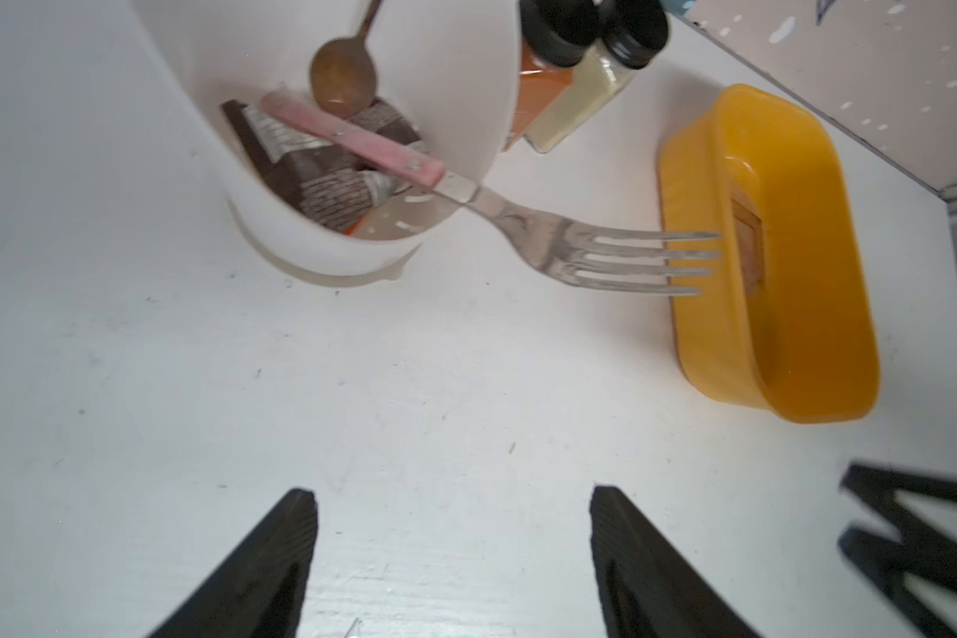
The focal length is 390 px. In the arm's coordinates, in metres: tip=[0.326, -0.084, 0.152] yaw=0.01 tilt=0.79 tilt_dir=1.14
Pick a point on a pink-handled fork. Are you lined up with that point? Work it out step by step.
Pink-handled fork: at (567, 240)
Going straight down, the gripper lands at: (357, 430)
Error right in the picture ≈ 0.050 m
Error up in the picture ≈ 0.073 m
Picture right, in the arm's axes = (cos(yaw), sin(yaw)) = (cos(0.01), sin(0.01)) = (1.000, 0.010)
Picture up, in the arm's axes = (-sin(yaw), cos(yaw)) = (-0.010, 1.000)
Move = error right × picture right + error up × picture up = 0.050 × (1.000, 0.010) + 0.073 × (-0.010, 1.000) = (0.049, 0.073) m
Target = tip + move = (0.326, -0.084) + (0.049, 0.073) = (0.375, -0.011) m
Distance to move = √(0.049² + 0.073²) = 0.088 m
Lined up (within 0.02 m)? 0.088 ≥ 0.02, so no
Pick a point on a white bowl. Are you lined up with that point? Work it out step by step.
White bowl: at (447, 59)
Going straight down, the gripper lands at: (357, 430)
Error right in the picture ≈ 0.017 m
Error up in the picture ≈ 0.160 m
Picture right, in the arm's axes = (cos(yaw), sin(yaw)) = (cos(0.01), sin(0.01)) = (1.000, 0.010)
Picture up, in the arm's axes = (-sin(yaw), cos(yaw)) = (-0.010, 1.000)
Move = error right × picture right + error up × picture up = 0.017 × (1.000, 0.010) + 0.160 × (-0.010, 1.000) = (0.015, 0.160) m
Target = tip + move = (0.326, -0.084) + (0.015, 0.160) = (0.341, 0.076) m
Distance to move = √(0.015² + 0.160²) = 0.161 m
Lined up (within 0.02 m)? 0.161 ≥ 0.02, so no
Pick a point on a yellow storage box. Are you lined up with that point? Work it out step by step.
Yellow storage box: at (711, 283)
Going straight down, the gripper lands at: (357, 430)
Error right in the picture ≈ 0.242 m
Error up in the picture ≈ 0.090 m
Picture right, in the arm's axes = (cos(yaw), sin(yaw)) = (cos(0.01), sin(0.01)) = (1.000, 0.010)
Picture up, in the arm's axes = (-sin(yaw), cos(yaw)) = (-0.010, 1.000)
Move = error right × picture right + error up × picture up = 0.242 × (1.000, 0.010) + 0.090 × (-0.010, 1.000) = (0.241, 0.092) m
Target = tip + move = (0.326, -0.084) + (0.241, 0.092) = (0.567, 0.008) m
Distance to move = √(0.241² + 0.092²) = 0.258 m
Lined up (within 0.02 m)? 0.258 ≥ 0.02, so no
